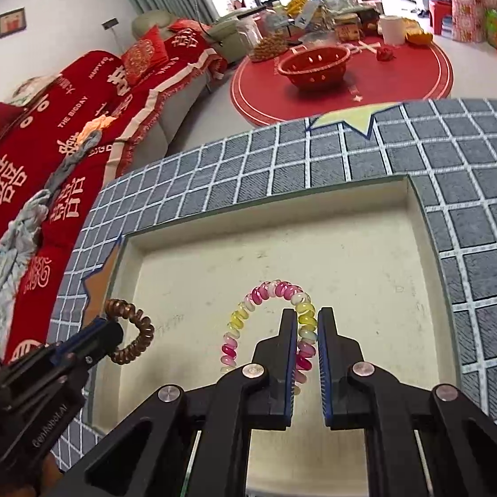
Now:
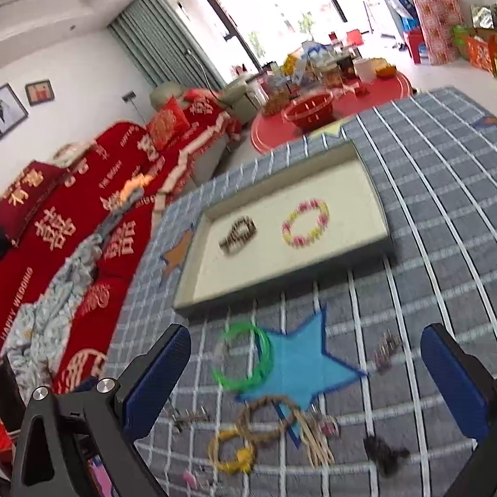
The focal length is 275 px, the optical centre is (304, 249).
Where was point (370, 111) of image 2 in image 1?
[424, 106]
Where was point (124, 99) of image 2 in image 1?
[104, 26]
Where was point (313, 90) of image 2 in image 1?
[320, 39]
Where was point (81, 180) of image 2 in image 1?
[38, 119]
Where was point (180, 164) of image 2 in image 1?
[148, 105]
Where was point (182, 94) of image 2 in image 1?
[168, 24]
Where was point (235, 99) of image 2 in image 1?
[225, 35]
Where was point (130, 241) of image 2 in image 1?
[76, 201]
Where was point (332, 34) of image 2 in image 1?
out of view
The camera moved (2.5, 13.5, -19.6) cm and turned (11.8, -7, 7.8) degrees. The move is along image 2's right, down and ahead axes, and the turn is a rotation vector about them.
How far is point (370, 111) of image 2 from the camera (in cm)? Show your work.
In image 1: (424, 106)
Lens distortion: too large to triangulate
Depth: about 48.7 cm
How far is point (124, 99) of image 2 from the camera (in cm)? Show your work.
In image 1: (104, 26)
Lens distortion: too large to triangulate
Depth: about 217.9 cm
